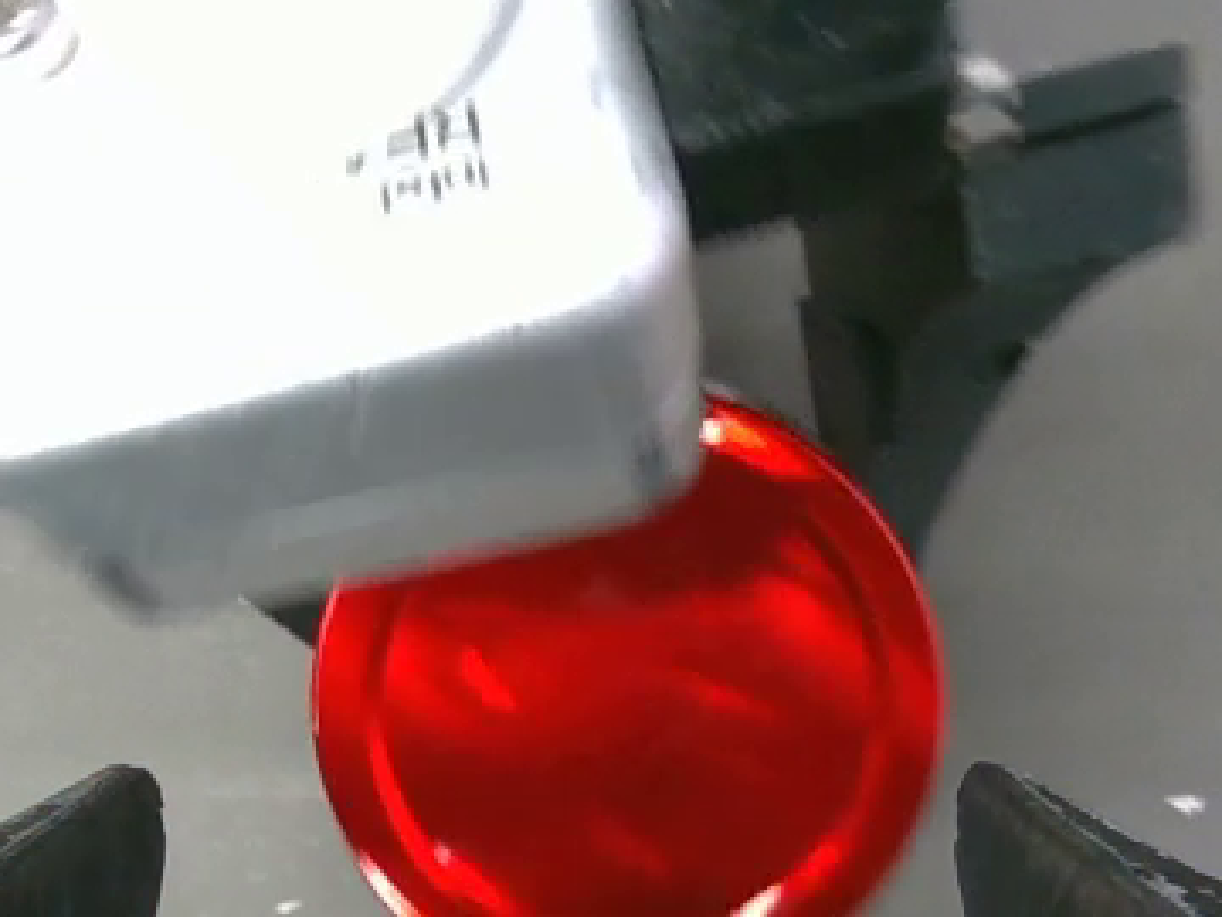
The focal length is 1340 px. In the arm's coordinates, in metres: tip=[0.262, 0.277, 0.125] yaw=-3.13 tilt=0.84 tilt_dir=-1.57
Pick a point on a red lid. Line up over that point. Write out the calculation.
Red lid: at (626, 762)
Where the gripper would land: (556, 809)
Error right in the picture ≈ 0.006 m
Error up in the picture ≈ 0.008 m
Picture right, in the arm's axes = (cos(yaw), sin(yaw)) = (cos(-3.13), sin(-3.13)) = (-1.000, -0.012)
Picture up, in the arm's axes = (-sin(yaw), cos(yaw)) = (0.012, -1.000)
Move = error right × picture right + error up × picture up = 0.006 × (-1.000, -0.012) + 0.008 × (0.012, -1.000) = (-0.006, -0.008) m
Target = tip + move = (0.262, 0.277) + (-0.006, -0.008) = (0.256, 0.269) m
Distance to move = √((-0.006)² + (-0.008)²) = 0.010 m
Lined up before the move (within 0.02 m)? 0.010 < 0.02, so yes
